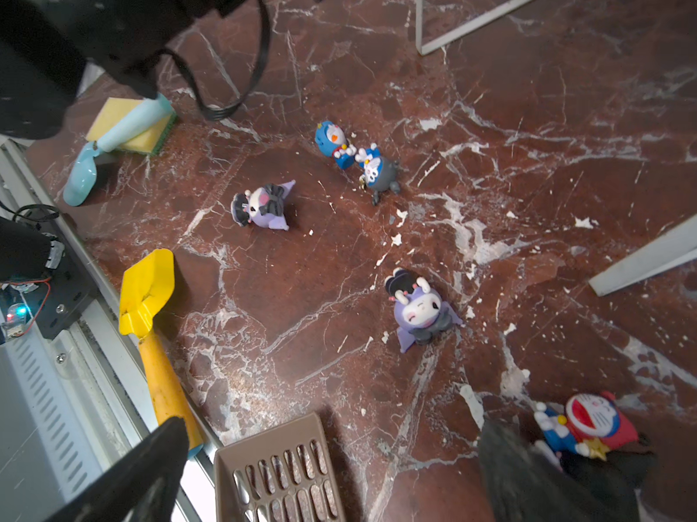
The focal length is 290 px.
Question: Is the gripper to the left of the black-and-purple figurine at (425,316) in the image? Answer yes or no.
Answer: yes

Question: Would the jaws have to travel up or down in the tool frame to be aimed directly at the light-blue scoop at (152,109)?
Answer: up

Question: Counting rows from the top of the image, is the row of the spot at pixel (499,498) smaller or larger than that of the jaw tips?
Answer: larger

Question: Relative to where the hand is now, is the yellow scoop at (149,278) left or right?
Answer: left

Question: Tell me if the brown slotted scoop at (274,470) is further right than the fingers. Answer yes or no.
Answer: no

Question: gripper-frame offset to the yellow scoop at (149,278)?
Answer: left: 17.7 cm; down: 5.9 cm; forward: 19.8 cm

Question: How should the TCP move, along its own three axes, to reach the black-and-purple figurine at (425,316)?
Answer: right: 6.9 cm; down: 3.7 cm; forward: 10.6 cm

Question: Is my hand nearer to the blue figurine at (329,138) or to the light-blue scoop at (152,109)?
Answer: blue figurine

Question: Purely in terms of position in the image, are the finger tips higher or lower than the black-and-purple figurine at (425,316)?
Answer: lower

